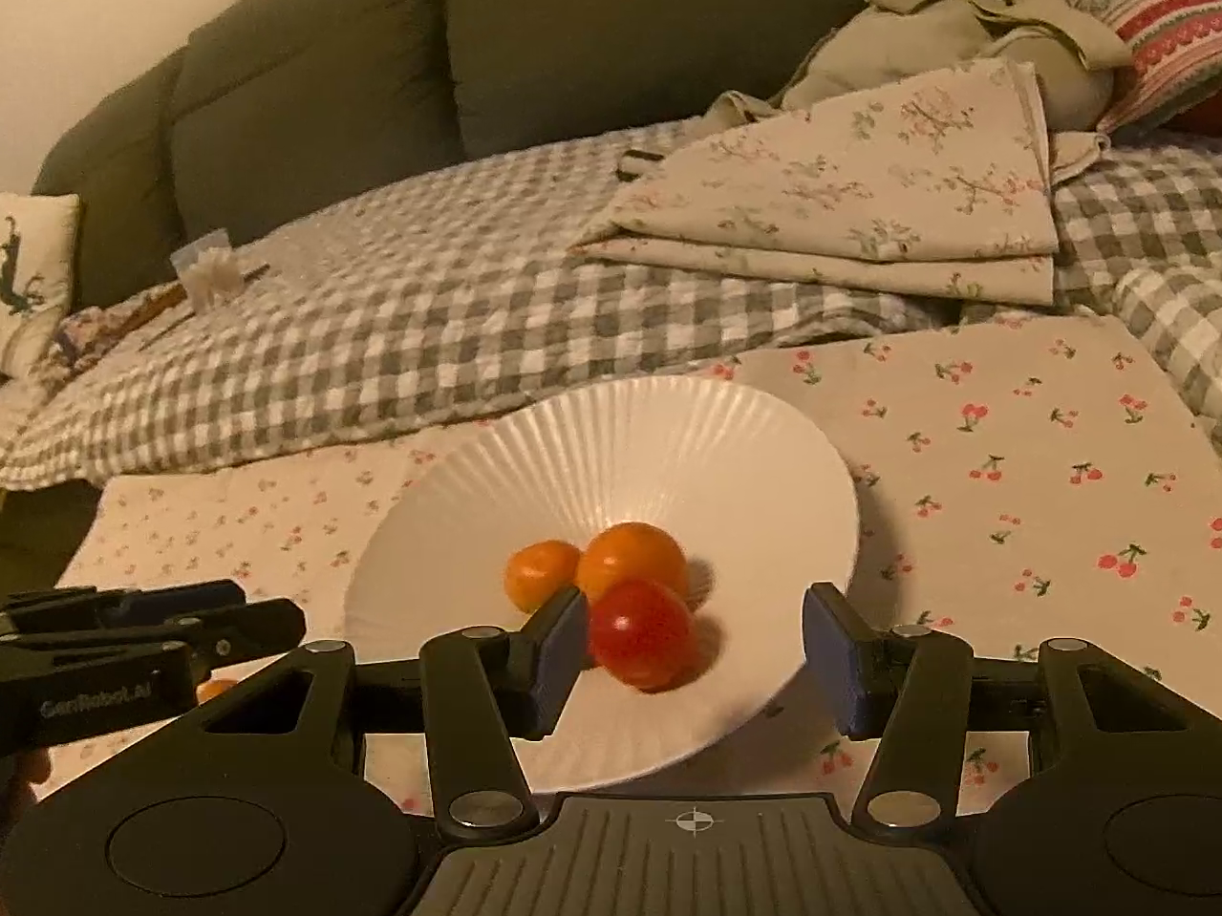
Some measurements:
The real-world width of the red tomato is close to 38mm.
Weighing the red tomato against the white plate for camera distance, the nearer is the red tomato.
The cherry-print cloth at [1038, 486] has a depth from the camera of 270mm.
